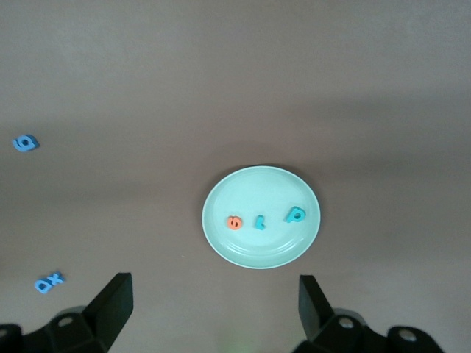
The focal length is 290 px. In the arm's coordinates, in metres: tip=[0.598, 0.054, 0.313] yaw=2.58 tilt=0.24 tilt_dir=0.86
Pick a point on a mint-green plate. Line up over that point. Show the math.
Mint-green plate: pixel (263, 190)
Spot straight below the gripper: (235, 148)
Gap right in the image ≈ 0.048 m
Gap up in the image ≈ -0.074 m
Image right, in the arm's axes = (cos(yaw), sin(yaw)) = (cos(2.58), sin(2.58)) = (-0.846, 0.533)
Image up, in the arm's axes = (-sin(yaw), cos(yaw)) = (-0.533, -0.846)
Move = gap right × image right + gap up × image up = 0.048 × (-0.846, 0.533) + (-0.074) × (-0.533, -0.846) = (-0.001, 0.088) m
New position = tip + move = (0.598, 0.054) + (-0.001, 0.088) = (0.597, 0.142) m
Distance to move = √((-0.001)² + 0.088²) = 0.088 m
Lined up to begin with (within 0.02 m)? 0.088 ≥ 0.02, so no
